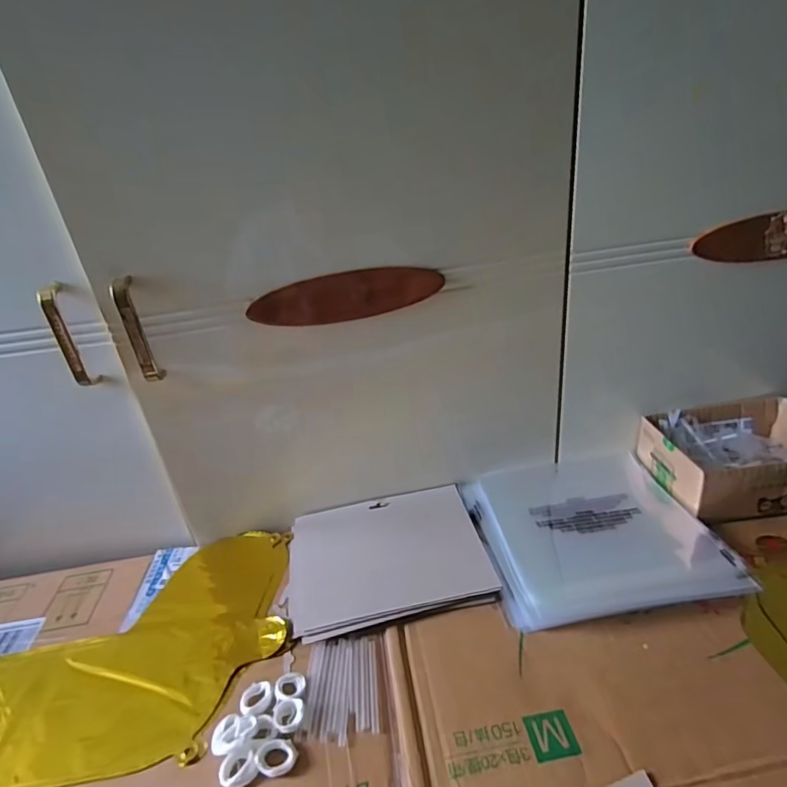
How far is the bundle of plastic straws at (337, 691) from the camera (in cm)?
43.1
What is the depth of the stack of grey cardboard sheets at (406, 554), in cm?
55.2
